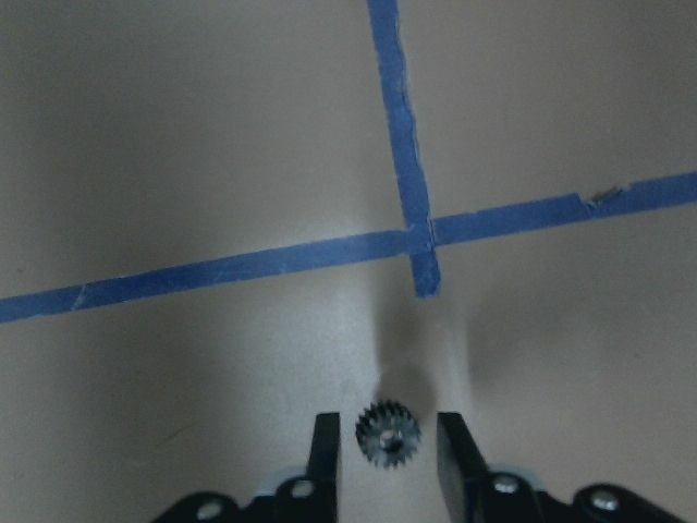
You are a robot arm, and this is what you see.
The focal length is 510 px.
Q: Quick one: is the small toothed bearing gear near [387, 439] under 1 cm wide? True or false?
A: false
Q: Give me the range from the camera to the small toothed bearing gear near [387, 439].
A: 19 cm
